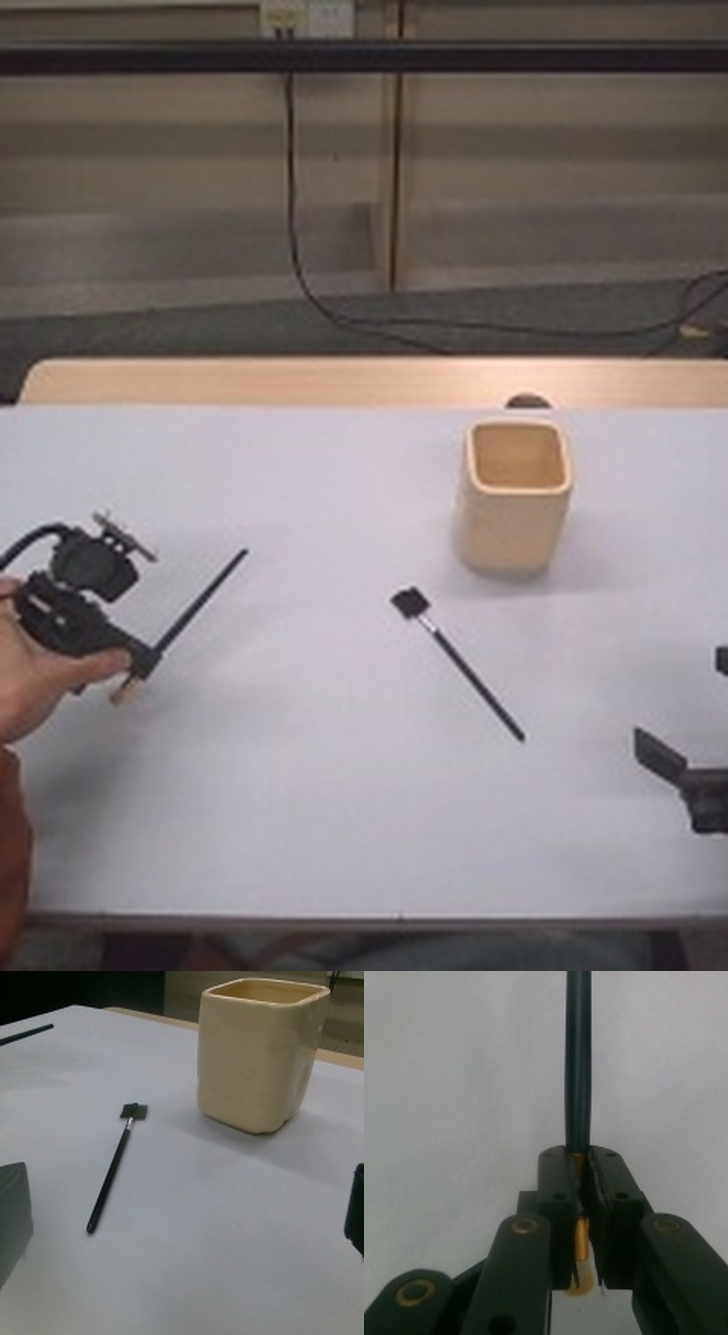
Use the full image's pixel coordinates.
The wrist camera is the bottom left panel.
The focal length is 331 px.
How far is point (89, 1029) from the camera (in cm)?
54.7
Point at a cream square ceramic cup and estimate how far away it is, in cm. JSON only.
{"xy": [258, 1050], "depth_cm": 24.0}
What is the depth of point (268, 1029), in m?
0.229
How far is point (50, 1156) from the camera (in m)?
0.274
